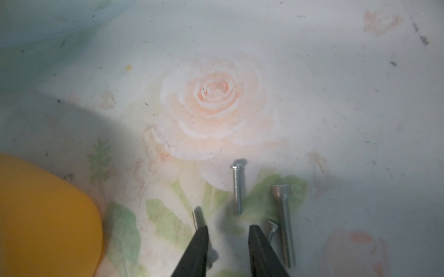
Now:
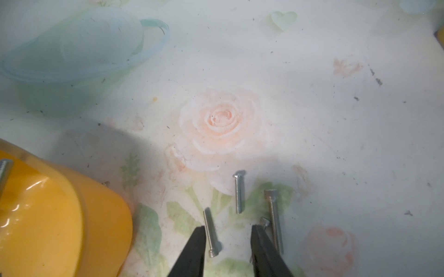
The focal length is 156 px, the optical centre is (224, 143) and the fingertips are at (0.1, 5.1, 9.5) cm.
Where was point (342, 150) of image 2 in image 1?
[372, 132]
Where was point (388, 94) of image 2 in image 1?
[436, 57]
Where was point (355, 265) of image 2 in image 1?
out of view
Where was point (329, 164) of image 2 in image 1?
[356, 150]
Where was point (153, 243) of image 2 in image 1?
[130, 251]
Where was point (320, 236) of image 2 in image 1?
[342, 243]
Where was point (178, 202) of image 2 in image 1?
[161, 200]
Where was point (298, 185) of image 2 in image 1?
[315, 178]
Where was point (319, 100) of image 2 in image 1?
[343, 67]
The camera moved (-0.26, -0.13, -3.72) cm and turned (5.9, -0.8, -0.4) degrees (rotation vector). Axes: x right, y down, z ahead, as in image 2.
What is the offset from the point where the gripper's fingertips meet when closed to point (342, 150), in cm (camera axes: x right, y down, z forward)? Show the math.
Match in image 1: (372, 132)
Lens distortion: small
With the camera's turn undone = (372, 132) rotated by (-5.9, 0.8, 0.4) degrees = (376, 149)
Shift in x = 376 − 342 = 34 px
Pixels from centre = 376 − 224 = 152 px
Depth = (focal length × move right − pixels from centre × move ahead) ÷ shift = (156 × (-0.26) − 152 × (-3.72)) ÷ 34 = (-40.56 − (-565.44)) ÷ 34 = 524.88 ÷ 34 = 15.4 cm
Right of the camera = (x − centre x) × depth ÷ focal length = (342 − 224) × 15.4 ÷ 156 = 11.6 cm
Down from the camera = (y − centre y) × depth ÷ focal length = (150 − 143) × 15.4 ÷ 156 = 0.7 cm
From the fingertips = (right, down, depth) − fingertips = (11.6, 0.7, 15.4) − (0.1, 5.1, 9.5) = (11.5, -4.4, 5.9) cm
Would the fingertips close on that exact spot? no
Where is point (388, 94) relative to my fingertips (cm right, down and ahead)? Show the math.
Match in image 1: (436, 57)
Lens distortion: small
With the camera's turn undone = (436, 57) rotated by (-5.9, 0.8, 0.4) degrees = (432, 77)
Shift in x = 432 − 388 = 44 px
Pixels from centre = 432 − 224 = 208 px
Depth = (focal length × move right − pixels from centre × move ahead) ÷ shift = (156 × (-0.26) − 208 × (-3.72)) ÷ 44 = (-40.56 − (-773.76)) ÷ 44 = 733.2 ÷ 44 = 16.7 cm
Right of the camera ≈ 17.6 cm
Down from the camera ≈ -5.0 cm
From the fingertips = (right, down, depth) − fingertips = (17.6, -5.0, 16.7) − (0.1, 5.1, 9.5) = (17.5, -10.1, 7.2) cm
Would the fingertips close on that exact spot? no
